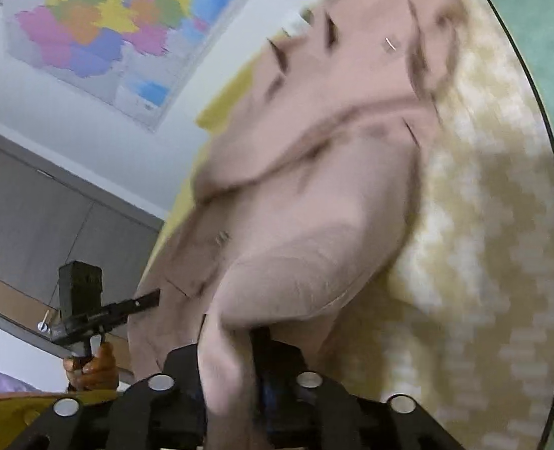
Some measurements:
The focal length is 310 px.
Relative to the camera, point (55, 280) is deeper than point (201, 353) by 1163 mm.
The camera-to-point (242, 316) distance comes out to 90 mm.
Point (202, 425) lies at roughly 64 mm from the camera.
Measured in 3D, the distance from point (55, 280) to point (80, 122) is 823 mm.
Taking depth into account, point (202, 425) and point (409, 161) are 163 mm apart.
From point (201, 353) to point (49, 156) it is 1698 mm.
